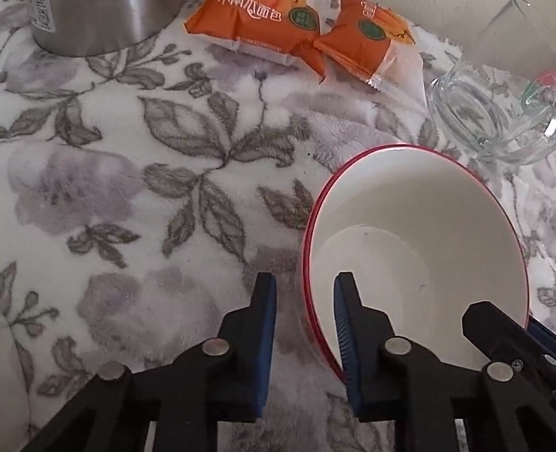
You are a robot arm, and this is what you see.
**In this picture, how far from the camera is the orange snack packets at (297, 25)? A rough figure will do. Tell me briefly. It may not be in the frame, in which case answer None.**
Somewhere near 190 millimetres.

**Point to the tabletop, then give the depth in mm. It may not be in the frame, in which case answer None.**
(92, 169), 156 millimetres

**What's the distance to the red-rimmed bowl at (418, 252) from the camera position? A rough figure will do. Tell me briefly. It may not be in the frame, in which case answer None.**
Maybe 174 millimetres.

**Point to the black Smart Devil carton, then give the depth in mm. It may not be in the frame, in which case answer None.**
None

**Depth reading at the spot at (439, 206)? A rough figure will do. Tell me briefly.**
Roughly 156 millimetres from the viewpoint.

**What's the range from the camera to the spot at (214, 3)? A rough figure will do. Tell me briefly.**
The camera is 176 millimetres from the spot at (214, 3).

